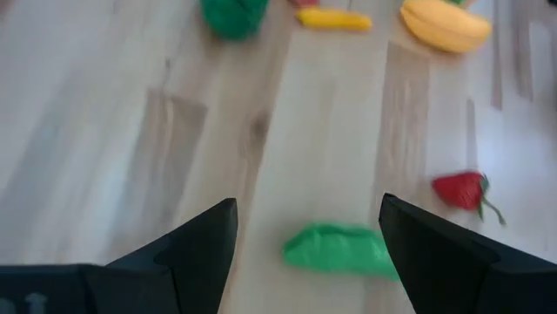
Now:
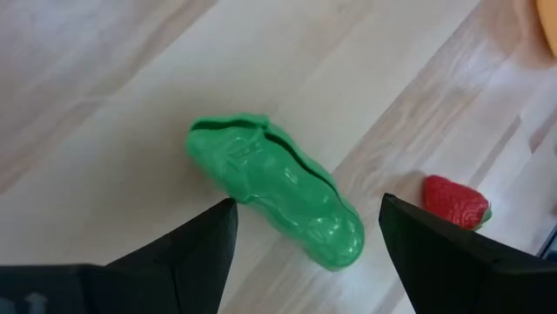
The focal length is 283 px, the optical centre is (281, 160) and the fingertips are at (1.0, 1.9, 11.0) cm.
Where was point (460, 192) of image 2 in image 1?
[458, 178]
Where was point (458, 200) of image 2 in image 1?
[460, 185]
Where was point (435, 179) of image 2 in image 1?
[439, 179]
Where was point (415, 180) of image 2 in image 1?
[427, 187]
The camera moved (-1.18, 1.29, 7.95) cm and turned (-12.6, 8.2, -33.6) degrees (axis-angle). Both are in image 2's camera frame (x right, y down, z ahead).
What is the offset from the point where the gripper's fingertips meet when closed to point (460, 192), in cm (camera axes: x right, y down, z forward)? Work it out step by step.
Match in image 1: (458, 178)
Lens distortion: small
With the camera's turn undone = (458, 178) rotated by (12.6, -8.2, 33.6) degrees = (386, 196)
Parallax in x = 386 - 460 = -74 px
Pixels from centre = 386 - 281 = 105 px
Depth = (focal length * move right - pixels from centre * move ahead) / parallax = (283 * (-1.18) - 105 * 7.95) / (-74) = (-333.94 - 834.75) / (-74) = -1168.69 / (-74) = 15.8 cm
Right of the camera = (x - centre x) * depth / focal length = (460 - 281) * 15.8 / 283 = 10.0 cm
Down from the camera = (y - centre y) * depth / focal length = (192 - 160) * 15.8 / 283 = 1.8 cm
Offset = (right, down, depth) - fingertips = (10.0, 1.8, 15.8) - (1.0, 1.9, 11.0) = (9.0, -0.1, 4.8) cm
Would closing now pinch that exact spot? no
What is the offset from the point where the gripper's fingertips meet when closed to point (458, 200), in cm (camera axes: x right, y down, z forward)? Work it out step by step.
Match in image 1: (460, 185)
Lens distortion: small
With the camera's turn undone = (460, 185) rotated by (12.6, -8.2, 33.6) degrees = (384, 202)
Parallax in x = 384 - 458 = -74 px
Pixels from centre = 384 - 281 = 103 px
Depth = (focal length * move right - pixels from centre * move ahead) / parallax = (283 * (-1.18) - 103 * 7.95) / (-74) = (-333.94 - 818.85) / (-74) = -1152.79 / (-74) = 15.6 cm
Right of the camera = (x - centre x) * depth / focal length = (458 - 281) * 15.6 / 283 = 9.8 cm
Down from the camera = (y - centre y) * depth / focal length = (200 - 160) * 15.6 / 283 = 2.2 cm
Offset = (right, down, depth) - fingertips = (9.8, 2.2, 15.6) - (1.0, 1.9, 11.0) = (8.8, 0.3, 4.6) cm
Would closing now pinch that exact spot? no
